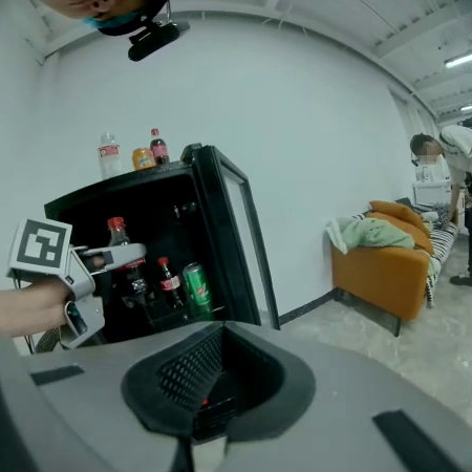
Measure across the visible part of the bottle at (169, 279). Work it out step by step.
Real span: about 15.4 cm
Endpoints: (163, 257), (177, 307)
Apparent span = sqrt((177 - 163)^2 + (307 - 257)^2) = 52 px
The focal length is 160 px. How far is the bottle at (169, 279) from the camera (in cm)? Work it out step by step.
Distance = focal length * real span / apparent span = 160 * 15.4 / 52 = 47.4 cm
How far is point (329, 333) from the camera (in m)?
0.879
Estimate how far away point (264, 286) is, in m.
0.681
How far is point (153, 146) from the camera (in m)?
0.467
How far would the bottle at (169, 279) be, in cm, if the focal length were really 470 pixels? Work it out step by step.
Distance = focal length * real span / apparent span = 470 * 15.4 / 52 = 139.2 cm
